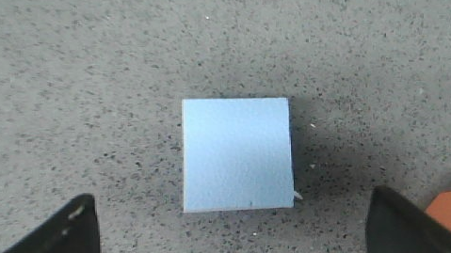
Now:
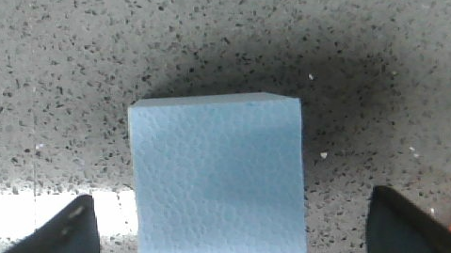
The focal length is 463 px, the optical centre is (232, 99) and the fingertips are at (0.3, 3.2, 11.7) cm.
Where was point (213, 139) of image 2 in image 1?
[232, 120]
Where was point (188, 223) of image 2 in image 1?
[217, 172]
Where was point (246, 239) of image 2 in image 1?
[254, 184]
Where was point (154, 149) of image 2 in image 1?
[197, 125]
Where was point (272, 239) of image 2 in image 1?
[271, 186]
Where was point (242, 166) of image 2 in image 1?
[250, 138]
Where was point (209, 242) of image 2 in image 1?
[230, 185]
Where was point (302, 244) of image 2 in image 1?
[291, 191]
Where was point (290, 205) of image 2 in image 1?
[281, 164]
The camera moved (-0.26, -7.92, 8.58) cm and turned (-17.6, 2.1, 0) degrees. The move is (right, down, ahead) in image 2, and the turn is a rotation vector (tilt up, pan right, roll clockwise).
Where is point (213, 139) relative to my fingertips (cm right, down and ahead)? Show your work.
In image 1: (232, 120)
Lens distortion: small
Without the rotation = (232, 120) rotated by (17.6, -2.1, 0) degrees = (215, -25)
Parallax in y = -25 - 139 = -164 px
Pixels from centre = -25 - 99 = -124 px
Depth = (focal length * move down - pixels from centre * move ahead) / parallax = (463 * (-7.92) - (-124) * 8.58) / (-164) = (-3666.96 - (-1063.92)) / (-164) = -2603.04 / (-164) = 15.9 cm
Right of the camera = (x - centre x) * depth / focal length = (213 - 232) * 15.9 / 463 = -0.7 cm
Down from the camera = (y - centre y) * depth / focal length = (139 - 99) * 15.9 / 463 = 1.4 cm
From the fingertips = (right, down, depth) - fingertips = (-0.7, 1.4, 15.9) - (0.3, 3.2, 11.7) = (-1.0, -1.8, 4.2) cm
Between the fingers? no
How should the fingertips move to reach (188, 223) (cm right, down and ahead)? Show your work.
In image 1: (217, 172)
Lens distortion: small
Without the rotation = (217, 172) rotated by (17.6, -2.1, 0) degrees = (200, 29)
Parallax in y = 29 - 223 = -194 px
Pixels from centre = 29 - 99 = -70 px
Depth = (focal length * move down - pixels from centre * move ahead) / parallax = (463 * (-7.92) - (-70) * 8.58) / (-194) = (-3666.96 - (-600.6)) / (-194) = -3066.36 / (-194) = 15.8 cm
Right of the camera = (x - centre x) * depth / focal length = (188 - 232) * 15.8 / 463 = -1.5 cm
Down from the camera = (y - centre y) * depth / focal length = (223 - 99) * 15.8 / 463 = 4.2 cm
From the fingertips = (right, down, depth) - fingertips = (-1.5, 4.2, 15.8) - (0.3, 3.2, 11.7) = (-1.8, 1.0, 4.1) cm
Between the fingers? no
